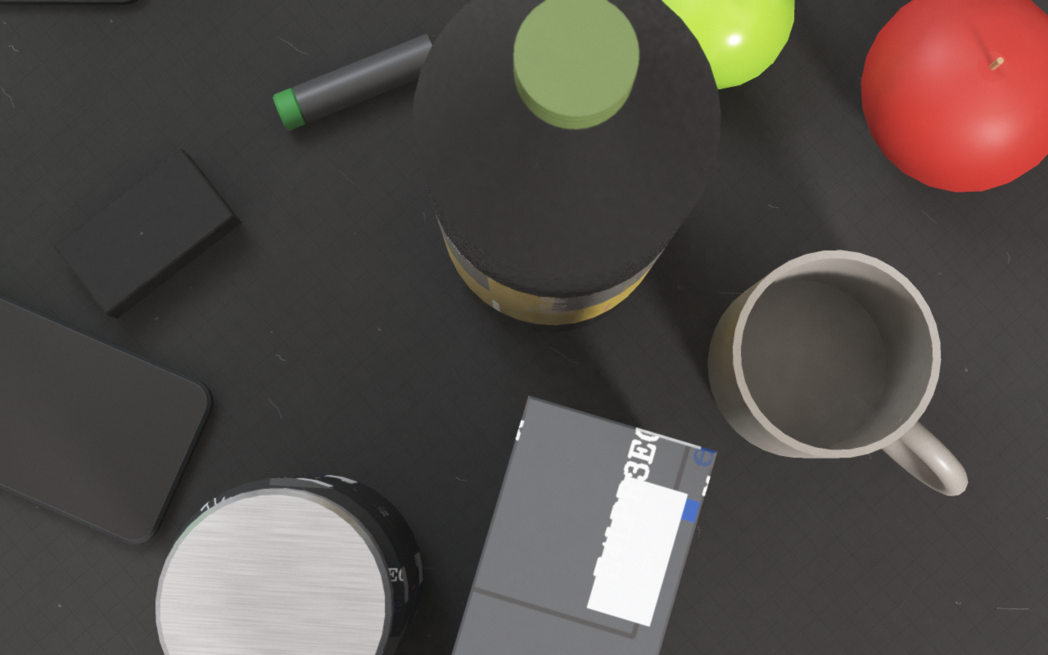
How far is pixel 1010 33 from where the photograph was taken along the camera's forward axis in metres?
0.648

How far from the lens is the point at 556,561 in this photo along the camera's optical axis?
1.629 feet

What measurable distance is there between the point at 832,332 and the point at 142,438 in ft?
0.948

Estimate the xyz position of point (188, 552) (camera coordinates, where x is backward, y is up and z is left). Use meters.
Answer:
(-0.568, -0.075, 0.112)

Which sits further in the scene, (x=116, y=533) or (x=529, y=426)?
(x=116, y=533)

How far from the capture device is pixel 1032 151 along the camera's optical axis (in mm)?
660

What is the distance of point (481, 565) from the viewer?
1.629ft

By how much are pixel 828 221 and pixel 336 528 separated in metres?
0.266

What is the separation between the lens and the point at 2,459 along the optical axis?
0.700 meters

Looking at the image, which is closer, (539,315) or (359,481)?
(539,315)

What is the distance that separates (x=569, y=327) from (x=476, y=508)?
0.086 meters

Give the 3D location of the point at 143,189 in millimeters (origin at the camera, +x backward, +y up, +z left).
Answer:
(-696, 56, 156)

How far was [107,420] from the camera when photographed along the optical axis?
2.301ft

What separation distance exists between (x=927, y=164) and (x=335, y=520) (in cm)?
27.3

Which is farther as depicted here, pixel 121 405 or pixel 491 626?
pixel 121 405

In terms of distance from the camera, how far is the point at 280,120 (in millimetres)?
719

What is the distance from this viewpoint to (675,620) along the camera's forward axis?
704mm
